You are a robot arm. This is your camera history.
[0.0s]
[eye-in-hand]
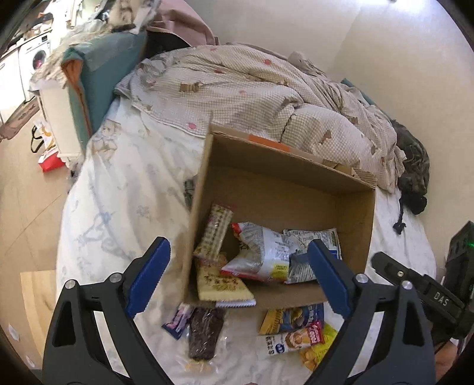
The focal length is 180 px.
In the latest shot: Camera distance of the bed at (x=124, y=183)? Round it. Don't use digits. twenty-nine centimetres
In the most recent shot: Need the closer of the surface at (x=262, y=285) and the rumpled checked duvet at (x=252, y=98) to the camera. the surface at (x=262, y=285)
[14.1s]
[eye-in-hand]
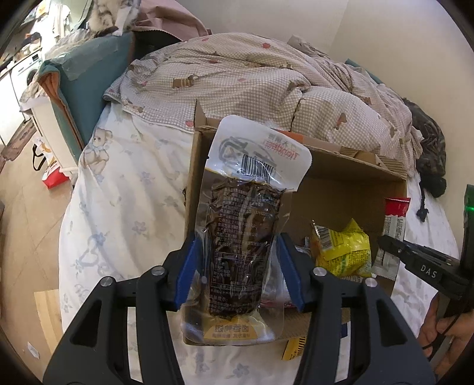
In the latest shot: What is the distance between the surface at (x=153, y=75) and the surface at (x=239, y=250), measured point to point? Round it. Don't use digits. fifty-four centimetres
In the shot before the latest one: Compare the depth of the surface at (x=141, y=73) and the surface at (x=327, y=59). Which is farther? the surface at (x=327, y=59)
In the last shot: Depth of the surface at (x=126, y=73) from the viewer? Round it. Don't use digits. forty-two centimetres
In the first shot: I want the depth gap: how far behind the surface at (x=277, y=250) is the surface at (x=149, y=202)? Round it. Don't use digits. seven centimetres
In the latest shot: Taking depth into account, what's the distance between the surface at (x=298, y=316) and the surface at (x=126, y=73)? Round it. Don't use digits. seventy-three centimetres
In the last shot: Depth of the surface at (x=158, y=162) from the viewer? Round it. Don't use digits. thirty-one centimetres
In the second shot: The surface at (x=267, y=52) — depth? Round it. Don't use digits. forty-one centimetres
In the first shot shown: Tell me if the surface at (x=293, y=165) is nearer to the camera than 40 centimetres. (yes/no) yes
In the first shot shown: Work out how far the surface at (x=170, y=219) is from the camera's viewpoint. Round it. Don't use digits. twenty-eight centimetres
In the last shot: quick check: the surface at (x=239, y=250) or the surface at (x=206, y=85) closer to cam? the surface at (x=239, y=250)
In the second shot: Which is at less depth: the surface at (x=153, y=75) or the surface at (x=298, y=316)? the surface at (x=298, y=316)
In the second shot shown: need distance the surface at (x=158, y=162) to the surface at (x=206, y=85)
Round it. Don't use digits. twenty-five centimetres
